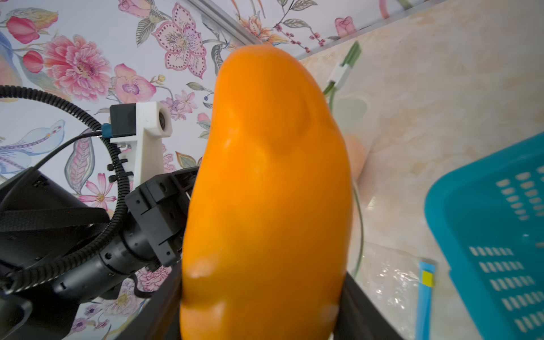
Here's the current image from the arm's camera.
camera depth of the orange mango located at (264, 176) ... 64 millimetres.
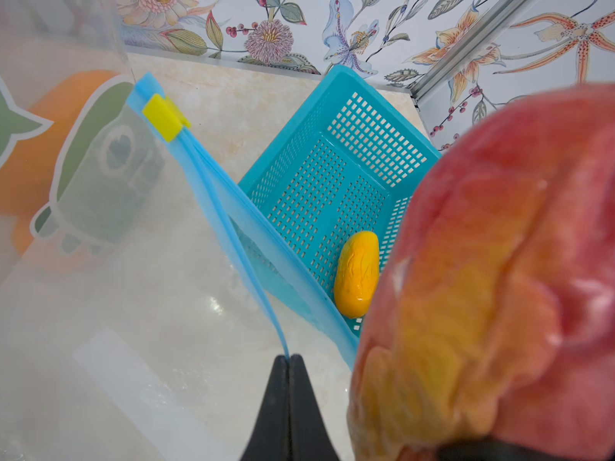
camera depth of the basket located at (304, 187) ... 419 millimetres.
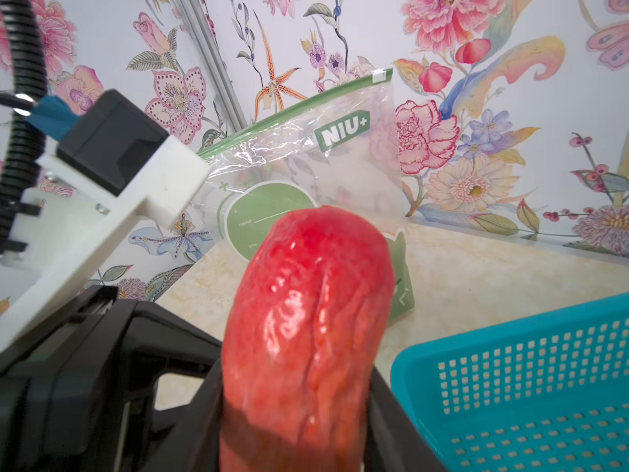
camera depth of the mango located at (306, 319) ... 67 millimetres.
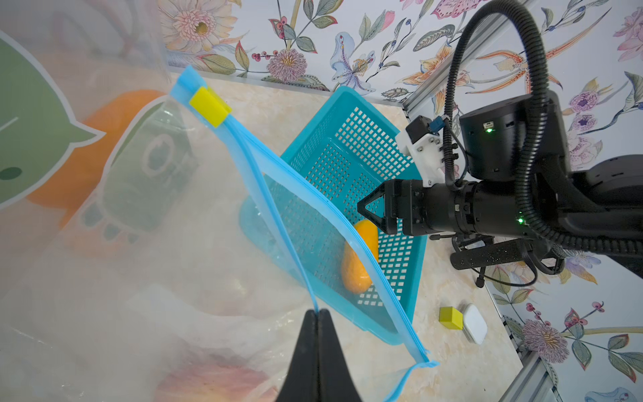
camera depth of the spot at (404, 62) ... 616 millimetres.
